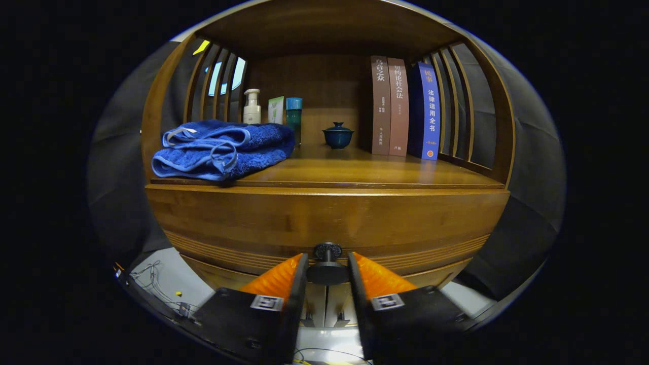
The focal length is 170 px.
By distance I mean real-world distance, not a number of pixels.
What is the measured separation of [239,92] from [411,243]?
56.2cm

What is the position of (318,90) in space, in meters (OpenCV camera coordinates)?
(-0.029, -0.325, 0.399)

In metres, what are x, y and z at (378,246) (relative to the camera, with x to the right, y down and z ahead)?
(0.047, 0.061, 0.143)

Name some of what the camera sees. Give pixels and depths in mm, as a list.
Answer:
- teal cylindrical bottle (293,119): 343 mm
- brown wooden desk (375,172): 174 mm
- dark round metal drawer knob (327,259): 115 mm
- white pump bottle (252,106): 319 mm
- folded blue terry towel (223,149): 130 mm
- small dark-blue lidded cup (337,135): 347 mm

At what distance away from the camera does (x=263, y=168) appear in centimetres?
17.9

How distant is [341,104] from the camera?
41.7 cm

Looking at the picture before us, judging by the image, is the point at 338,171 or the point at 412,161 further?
the point at 412,161

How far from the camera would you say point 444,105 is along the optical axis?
0.880 ft

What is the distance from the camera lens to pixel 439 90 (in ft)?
0.84

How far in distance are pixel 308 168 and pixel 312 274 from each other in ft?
0.43

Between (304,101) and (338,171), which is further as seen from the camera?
(304,101)

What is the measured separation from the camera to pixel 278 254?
142 mm

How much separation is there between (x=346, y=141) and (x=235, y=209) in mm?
300

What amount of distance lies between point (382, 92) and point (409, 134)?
0.13 metres

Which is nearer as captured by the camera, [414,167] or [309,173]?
[309,173]

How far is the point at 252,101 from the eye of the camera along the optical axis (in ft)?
1.03

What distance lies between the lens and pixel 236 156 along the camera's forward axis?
0.12 m

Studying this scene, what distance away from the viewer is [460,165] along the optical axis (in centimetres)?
25.2
